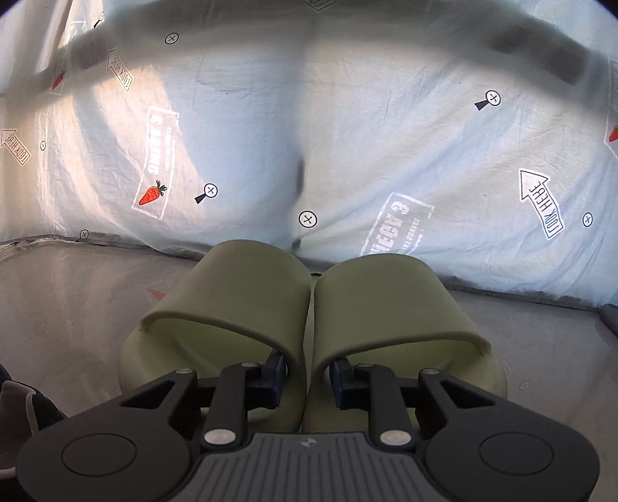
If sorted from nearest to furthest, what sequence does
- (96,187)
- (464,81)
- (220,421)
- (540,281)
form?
(220,421), (464,81), (540,281), (96,187)

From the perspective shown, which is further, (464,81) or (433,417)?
(464,81)

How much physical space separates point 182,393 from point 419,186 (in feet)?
1.453

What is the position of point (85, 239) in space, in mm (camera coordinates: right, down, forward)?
(-551, -42, 585)

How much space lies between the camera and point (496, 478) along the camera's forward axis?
0.035 m

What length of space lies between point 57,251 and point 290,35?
678 mm

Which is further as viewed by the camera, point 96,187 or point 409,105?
point 96,187

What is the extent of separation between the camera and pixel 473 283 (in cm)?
46.3

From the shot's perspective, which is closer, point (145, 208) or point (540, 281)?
point (540, 281)

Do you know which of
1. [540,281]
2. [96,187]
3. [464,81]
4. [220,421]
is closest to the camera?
[220,421]

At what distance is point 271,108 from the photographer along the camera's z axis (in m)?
0.430

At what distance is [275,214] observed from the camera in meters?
0.493

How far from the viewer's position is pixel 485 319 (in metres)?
0.381

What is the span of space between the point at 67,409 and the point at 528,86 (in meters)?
0.729

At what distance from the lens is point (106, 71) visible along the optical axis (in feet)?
1.468

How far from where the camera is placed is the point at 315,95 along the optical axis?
1.357 feet

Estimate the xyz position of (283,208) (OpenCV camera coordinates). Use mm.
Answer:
(-41, -70, 488)

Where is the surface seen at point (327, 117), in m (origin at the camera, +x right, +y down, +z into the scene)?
(0.029, -0.205, 0.425)

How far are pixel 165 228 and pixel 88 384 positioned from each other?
385mm

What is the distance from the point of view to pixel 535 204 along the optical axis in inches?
15.21

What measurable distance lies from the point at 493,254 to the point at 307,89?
40.0 cm

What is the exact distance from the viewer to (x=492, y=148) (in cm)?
38.9

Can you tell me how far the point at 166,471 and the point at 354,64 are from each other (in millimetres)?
487
